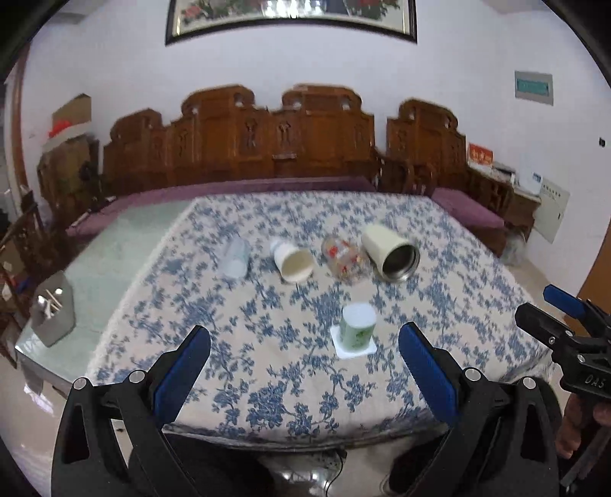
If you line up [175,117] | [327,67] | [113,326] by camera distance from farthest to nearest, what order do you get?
[175,117]
[327,67]
[113,326]

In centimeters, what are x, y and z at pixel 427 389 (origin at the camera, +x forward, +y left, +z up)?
(7.9, -5.2, -5.6)

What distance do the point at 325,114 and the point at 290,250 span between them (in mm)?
1297

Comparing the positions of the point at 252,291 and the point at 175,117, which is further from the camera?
the point at 175,117

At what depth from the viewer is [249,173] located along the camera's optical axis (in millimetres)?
1437

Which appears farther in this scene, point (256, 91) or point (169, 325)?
point (256, 91)

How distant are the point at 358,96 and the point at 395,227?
115.6 centimetres

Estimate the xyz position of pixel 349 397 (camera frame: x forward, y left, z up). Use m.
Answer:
(0.268, -0.058, -0.181)

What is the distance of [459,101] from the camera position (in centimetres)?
124.1

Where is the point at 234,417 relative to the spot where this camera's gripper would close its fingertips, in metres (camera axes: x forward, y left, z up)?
(0.107, 0.089, -0.163)

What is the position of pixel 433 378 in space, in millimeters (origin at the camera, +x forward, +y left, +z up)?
(76, -52, -48)

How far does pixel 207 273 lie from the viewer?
1.547ft

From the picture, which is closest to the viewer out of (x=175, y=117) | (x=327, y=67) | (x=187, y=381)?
(x=187, y=381)

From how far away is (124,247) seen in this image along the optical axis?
566 millimetres

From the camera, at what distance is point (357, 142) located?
4.593 feet

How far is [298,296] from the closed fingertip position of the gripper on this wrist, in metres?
0.300

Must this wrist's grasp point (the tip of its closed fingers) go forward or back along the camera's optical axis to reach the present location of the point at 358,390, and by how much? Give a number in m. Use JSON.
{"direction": "forward", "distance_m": 0.145}

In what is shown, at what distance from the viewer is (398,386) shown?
0.905 ft

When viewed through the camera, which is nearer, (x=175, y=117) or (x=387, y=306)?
(x=387, y=306)

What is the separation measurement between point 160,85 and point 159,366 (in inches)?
76.74

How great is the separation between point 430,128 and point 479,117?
0.598 metres

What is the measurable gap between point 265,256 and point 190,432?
39.4cm

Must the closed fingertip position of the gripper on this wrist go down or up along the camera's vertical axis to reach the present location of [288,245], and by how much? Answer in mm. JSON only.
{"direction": "up", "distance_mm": 62}

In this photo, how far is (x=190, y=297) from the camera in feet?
1.352

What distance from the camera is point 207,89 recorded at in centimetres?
118.6

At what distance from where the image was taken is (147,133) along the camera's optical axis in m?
1.255

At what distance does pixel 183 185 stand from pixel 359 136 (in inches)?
49.34
